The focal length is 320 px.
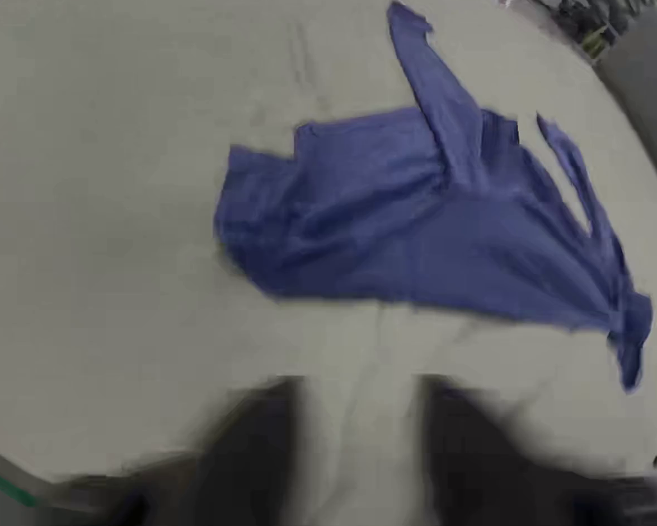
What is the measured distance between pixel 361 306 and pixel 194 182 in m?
0.166

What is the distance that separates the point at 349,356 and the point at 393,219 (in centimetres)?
12.6

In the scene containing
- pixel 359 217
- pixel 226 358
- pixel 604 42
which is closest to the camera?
pixel 226 358

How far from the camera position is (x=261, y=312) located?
22.0 centimetres

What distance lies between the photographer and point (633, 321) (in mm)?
310

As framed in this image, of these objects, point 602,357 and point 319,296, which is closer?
point 319,296

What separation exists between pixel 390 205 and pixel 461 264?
86 millimetres

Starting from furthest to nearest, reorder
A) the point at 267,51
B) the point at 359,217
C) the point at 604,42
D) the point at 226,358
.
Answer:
the point at 604,42 → the point at 267,51 → the point at 359,217 → the point at 226,358

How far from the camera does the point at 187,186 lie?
9.43 inches

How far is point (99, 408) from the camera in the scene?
167 mm

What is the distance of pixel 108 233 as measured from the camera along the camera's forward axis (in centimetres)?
20.8

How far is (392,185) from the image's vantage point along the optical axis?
287mm

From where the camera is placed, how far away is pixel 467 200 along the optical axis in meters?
0.309

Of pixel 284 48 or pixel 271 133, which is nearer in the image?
pixel 271 133

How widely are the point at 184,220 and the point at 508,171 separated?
14.21 inches

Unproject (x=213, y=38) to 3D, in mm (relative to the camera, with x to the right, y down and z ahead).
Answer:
(-149, -271, 313)

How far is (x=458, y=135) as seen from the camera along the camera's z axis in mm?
344

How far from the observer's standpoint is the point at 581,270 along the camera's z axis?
0.305 meters

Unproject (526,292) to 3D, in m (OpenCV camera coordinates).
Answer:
(0.201, 0.034, 0.284)

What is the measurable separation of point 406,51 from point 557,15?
703.2cm

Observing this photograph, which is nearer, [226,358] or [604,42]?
[226,358]

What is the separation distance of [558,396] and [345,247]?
264mm

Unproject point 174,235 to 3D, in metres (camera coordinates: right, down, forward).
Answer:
(-0.115, -0.019, 0.222)
